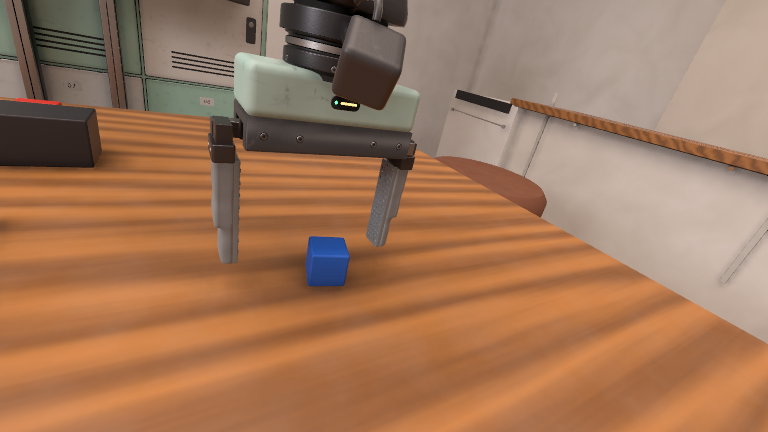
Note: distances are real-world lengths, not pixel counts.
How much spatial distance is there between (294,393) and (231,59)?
0.913 m

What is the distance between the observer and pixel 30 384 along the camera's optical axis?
0.156 m

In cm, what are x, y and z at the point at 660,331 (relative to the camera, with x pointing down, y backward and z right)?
(10.8, -30.8, 25.8)

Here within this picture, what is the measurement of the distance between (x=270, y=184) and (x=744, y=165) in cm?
167.6

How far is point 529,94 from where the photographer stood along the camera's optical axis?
125.98 inches

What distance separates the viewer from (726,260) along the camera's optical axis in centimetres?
131.0

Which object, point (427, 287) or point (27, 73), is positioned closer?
point (427, 287)

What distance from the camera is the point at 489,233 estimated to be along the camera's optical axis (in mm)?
429

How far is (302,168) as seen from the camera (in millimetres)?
501

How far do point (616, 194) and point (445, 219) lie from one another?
1601 millimetres

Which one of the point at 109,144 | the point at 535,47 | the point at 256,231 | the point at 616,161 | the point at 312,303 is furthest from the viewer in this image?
the point at 535,47

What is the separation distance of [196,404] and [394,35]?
0.195m

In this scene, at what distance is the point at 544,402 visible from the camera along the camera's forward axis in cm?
20.8

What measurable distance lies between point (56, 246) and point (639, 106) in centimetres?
318.7

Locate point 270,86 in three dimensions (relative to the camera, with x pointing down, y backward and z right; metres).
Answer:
(-0.068, -0.174, -0.060)

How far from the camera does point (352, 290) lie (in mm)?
267

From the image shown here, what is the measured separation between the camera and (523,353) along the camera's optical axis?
0.244m

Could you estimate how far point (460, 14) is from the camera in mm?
3333

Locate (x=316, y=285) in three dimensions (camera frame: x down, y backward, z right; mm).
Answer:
(55, -261, -54)

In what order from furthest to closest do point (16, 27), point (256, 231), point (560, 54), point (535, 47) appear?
point (535, 47), point (560, 54), point (16, 27), point (256, 231)

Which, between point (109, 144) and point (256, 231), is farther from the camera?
point (109, 144)

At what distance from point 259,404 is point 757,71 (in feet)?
8.914

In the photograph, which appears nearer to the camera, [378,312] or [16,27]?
[378,312]
